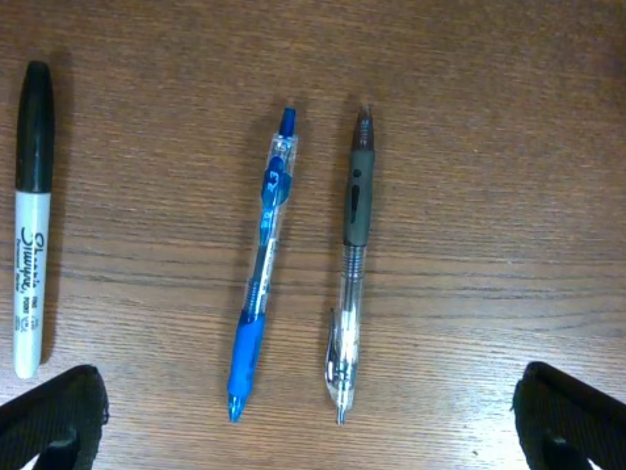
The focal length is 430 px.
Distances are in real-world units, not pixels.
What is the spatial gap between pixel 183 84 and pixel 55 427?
137mm

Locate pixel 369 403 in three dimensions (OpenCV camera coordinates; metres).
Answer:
(0.028, 0.083, 0.208)

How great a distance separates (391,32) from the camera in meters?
0.17

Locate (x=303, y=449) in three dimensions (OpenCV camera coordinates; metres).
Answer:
(-0.005, 0.107, 0.212)

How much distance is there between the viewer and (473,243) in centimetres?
19.2

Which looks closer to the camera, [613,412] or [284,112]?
[613,412]

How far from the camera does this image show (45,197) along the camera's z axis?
0.571ft

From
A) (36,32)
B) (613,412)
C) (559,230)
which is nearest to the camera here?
(613,412)

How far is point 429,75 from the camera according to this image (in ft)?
0.58

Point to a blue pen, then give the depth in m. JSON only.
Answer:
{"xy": [260, 267], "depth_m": 0.182}

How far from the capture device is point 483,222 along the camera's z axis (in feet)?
0.62

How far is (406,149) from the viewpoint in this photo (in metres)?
0.18

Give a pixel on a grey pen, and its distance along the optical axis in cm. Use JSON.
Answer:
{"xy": [349, 267], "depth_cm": 18.5}

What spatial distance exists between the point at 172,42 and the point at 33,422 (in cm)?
14.8

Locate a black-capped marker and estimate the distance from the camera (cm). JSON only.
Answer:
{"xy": [30, 223], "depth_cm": 17.4}

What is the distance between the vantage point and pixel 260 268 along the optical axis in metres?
0.18

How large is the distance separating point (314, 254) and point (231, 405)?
3.16 inches

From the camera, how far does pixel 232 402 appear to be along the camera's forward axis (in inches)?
7.73

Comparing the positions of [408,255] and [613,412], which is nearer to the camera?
[613,412]

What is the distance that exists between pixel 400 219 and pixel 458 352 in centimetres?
7.2
